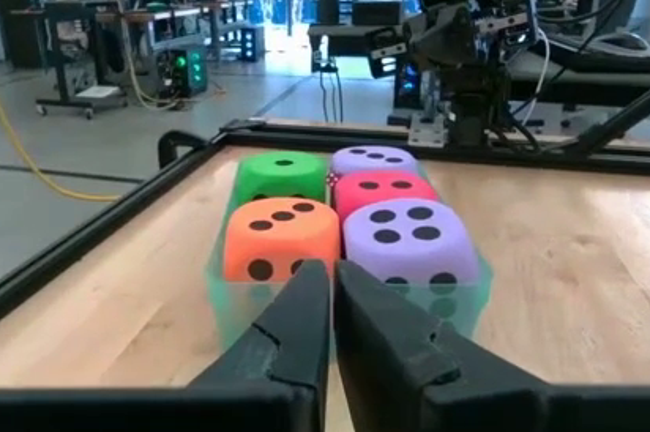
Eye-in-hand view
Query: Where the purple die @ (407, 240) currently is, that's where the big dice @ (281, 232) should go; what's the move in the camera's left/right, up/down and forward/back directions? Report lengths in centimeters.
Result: right by 8.0 centimeters / down by 0.3 centimeters / back by 2.5 centimeters
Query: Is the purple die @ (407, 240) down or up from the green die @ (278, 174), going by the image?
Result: down
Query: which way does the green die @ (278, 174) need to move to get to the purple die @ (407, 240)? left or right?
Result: right
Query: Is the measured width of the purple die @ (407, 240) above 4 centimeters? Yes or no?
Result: yes
